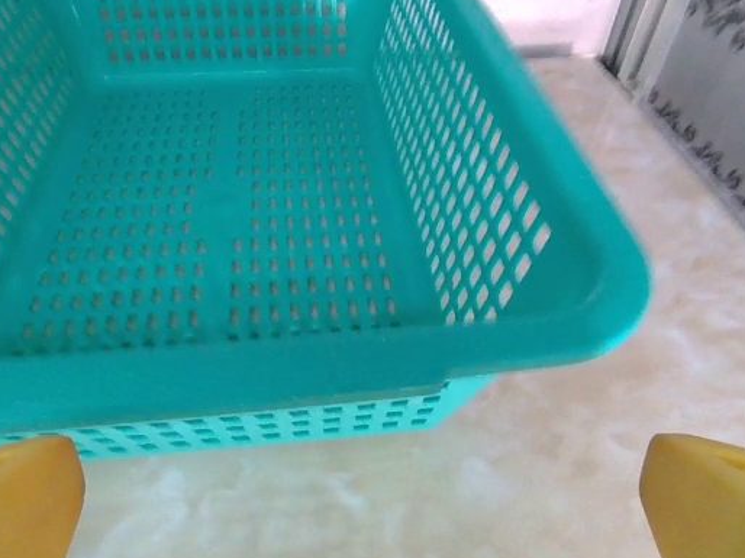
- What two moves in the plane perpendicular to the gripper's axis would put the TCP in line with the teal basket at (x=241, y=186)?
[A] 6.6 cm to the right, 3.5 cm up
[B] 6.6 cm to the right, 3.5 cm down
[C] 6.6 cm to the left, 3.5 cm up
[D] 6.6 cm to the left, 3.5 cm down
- D
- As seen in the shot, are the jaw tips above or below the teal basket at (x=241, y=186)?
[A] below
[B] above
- A
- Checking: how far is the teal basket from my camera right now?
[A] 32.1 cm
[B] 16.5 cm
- A
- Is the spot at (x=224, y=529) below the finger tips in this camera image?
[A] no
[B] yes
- B
